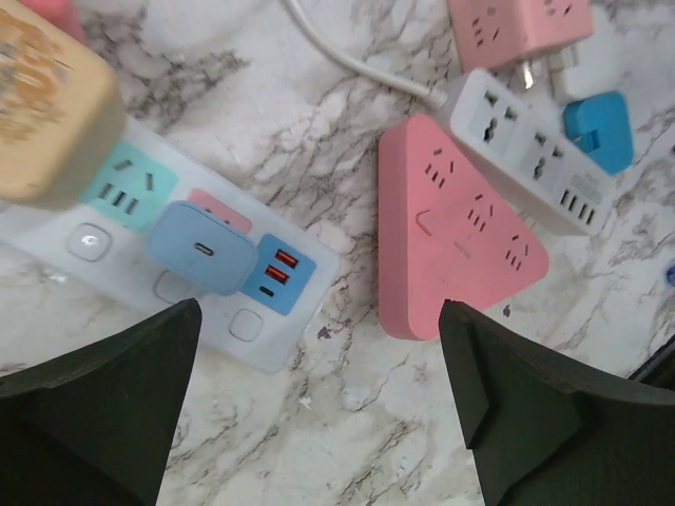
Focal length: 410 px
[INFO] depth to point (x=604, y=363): 14.8 in
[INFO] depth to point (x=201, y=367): 9.5 in
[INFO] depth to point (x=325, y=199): 10.3 in
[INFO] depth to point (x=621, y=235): 14.5 in
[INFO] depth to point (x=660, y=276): 15.5 in
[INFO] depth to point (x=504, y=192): 11.8 in
